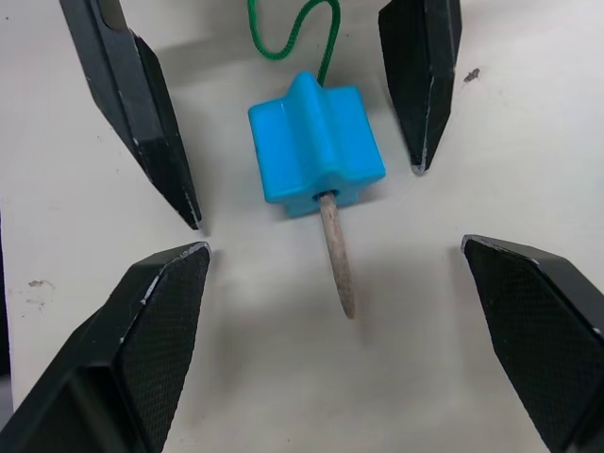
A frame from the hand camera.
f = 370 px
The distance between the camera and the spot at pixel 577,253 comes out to 4.2 inches.
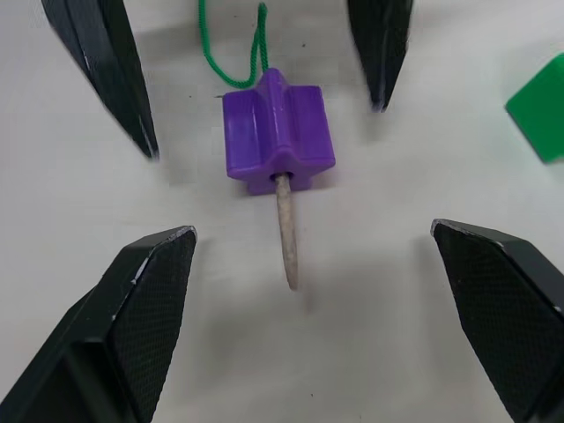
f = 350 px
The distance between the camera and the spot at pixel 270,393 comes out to 3.8 inches.
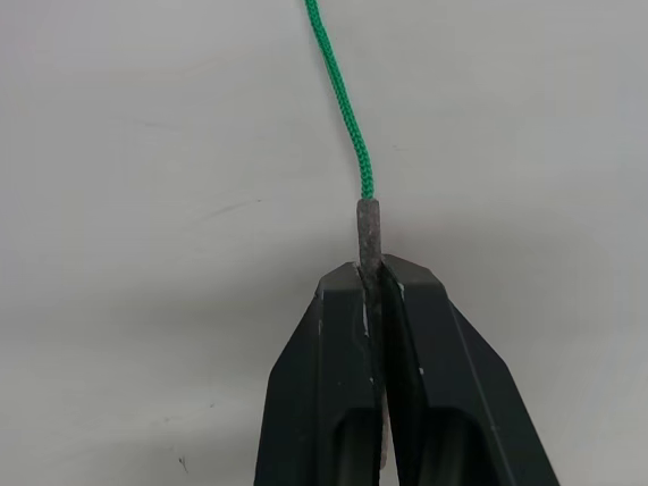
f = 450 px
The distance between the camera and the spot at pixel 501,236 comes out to 4.0 inches.
